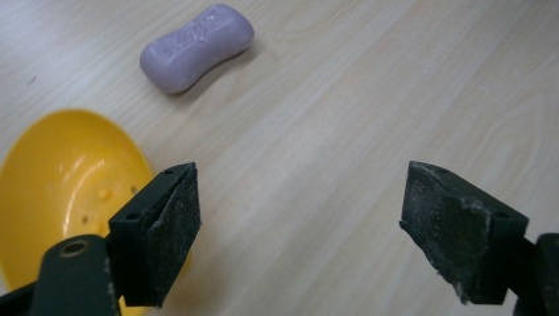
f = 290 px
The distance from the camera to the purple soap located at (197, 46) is 21.8 cm.
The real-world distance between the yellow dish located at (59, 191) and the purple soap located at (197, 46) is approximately 13.4 cm.
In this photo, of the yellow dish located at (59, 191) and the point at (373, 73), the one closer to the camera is the yellow dish located at (59, 191).
